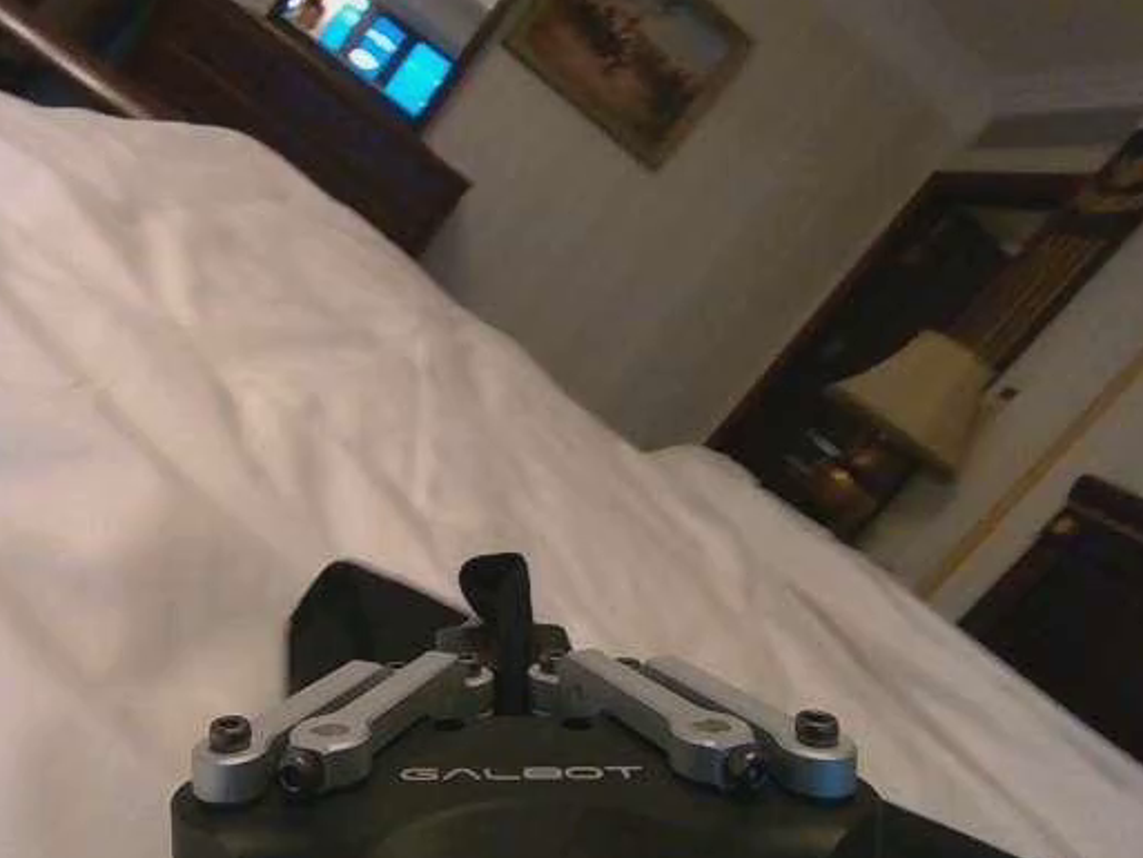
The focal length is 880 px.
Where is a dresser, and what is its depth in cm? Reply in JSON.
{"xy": [232, 70], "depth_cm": 281.7}
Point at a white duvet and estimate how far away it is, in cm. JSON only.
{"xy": [79, 377], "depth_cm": 28.3}
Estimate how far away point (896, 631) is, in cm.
107.6
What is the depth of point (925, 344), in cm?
250.1
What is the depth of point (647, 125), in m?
3.471
